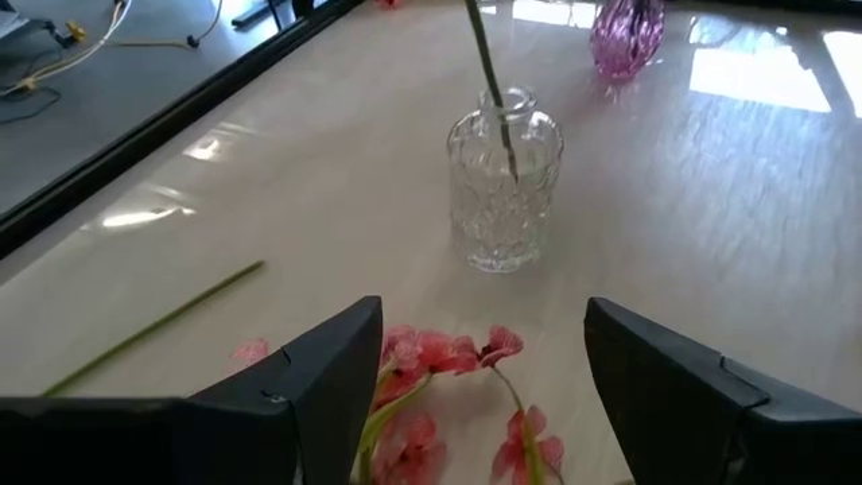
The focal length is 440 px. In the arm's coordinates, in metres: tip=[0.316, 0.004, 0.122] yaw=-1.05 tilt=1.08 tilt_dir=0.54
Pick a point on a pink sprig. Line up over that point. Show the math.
Pink sprig: pixel (445, 357)
Going straight down, the gripper lands at: (468, 468)
Error right in the picture: about -0.010 m
Error up in the picture: about 0.044 m
Picture right, in the arm's axes = (cos(yaw), sin(yaw)) = (cos(-1.05), sin(-1.05)) = (0.498, -0.867)
Picture up, in the arm's axes = (-sin(yaw), cos(yaw)) = (0.867, 0.498)
Move = error right * picture right + error up * picture up = -0.010 * (0.498, -0.867) + 0.044 * (0.867, 0.498) = (0.033, 0.031) m
New position = tip + move = (0.316, 0.004) + (0.033, 0.031) = (0.349, 0.035) m
Length of the move = sqrt(0.033^2 + 0.031^2) = 0.045 m
Lined up already (within 0.02 m)? 0.045 >= 0.02, so no
